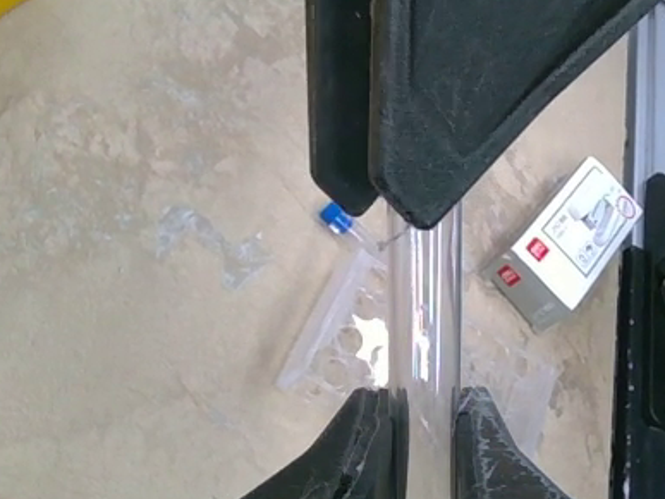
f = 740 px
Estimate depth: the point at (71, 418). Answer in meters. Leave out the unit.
0.340

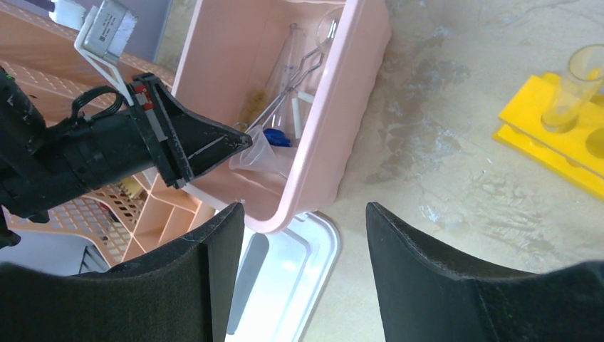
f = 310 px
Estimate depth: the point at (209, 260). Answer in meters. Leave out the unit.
0.094

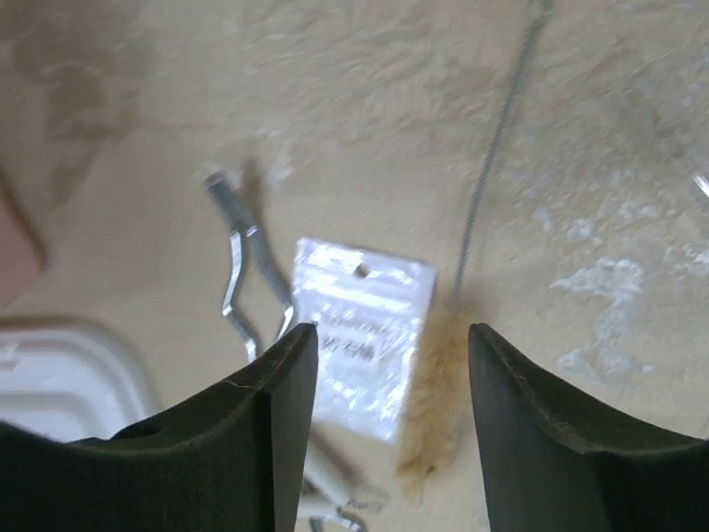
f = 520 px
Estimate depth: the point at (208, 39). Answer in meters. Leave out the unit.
0.199

